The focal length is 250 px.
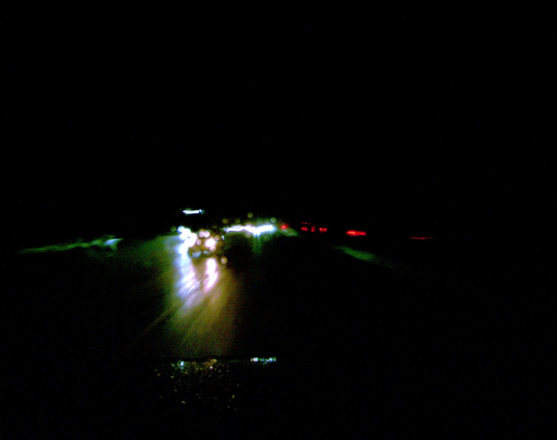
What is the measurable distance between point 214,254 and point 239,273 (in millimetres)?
5991

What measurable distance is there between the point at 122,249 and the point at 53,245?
19.5 feet

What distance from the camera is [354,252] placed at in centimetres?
930

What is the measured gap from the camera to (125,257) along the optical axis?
14459 mm

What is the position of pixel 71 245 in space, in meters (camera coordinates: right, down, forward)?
(-13.55, 1.67, 15.90)

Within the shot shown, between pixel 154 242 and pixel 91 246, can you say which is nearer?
pixel 91 246

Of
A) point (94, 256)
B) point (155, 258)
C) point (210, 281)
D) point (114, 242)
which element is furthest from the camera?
point (114, 242)

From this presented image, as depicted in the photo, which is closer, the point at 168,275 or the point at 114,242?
the point at 168,275

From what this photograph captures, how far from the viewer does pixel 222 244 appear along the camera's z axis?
52.9ft

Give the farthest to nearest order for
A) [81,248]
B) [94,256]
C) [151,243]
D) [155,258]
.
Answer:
[151,243] → [81,248] → [94,256] → [155,258]

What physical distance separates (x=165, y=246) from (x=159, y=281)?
16220 mm

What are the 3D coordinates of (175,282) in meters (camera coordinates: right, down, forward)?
(-3.18, 1.92, 7.59)

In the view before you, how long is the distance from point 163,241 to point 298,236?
55.4 feet

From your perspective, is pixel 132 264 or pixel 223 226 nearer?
pixel 132 264

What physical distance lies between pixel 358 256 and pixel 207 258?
8.17 m

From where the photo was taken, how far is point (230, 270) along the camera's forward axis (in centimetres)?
949

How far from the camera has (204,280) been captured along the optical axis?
7.84 metres

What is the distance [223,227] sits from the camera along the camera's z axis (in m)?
37.6

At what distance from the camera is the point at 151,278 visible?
8280 mm

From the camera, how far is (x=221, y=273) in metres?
8.92

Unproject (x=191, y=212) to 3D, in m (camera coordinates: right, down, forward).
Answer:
(-9.31, -0.86, 26.79)

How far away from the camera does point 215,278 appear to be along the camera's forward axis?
818 centimetres

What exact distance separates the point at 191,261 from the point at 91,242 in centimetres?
1091
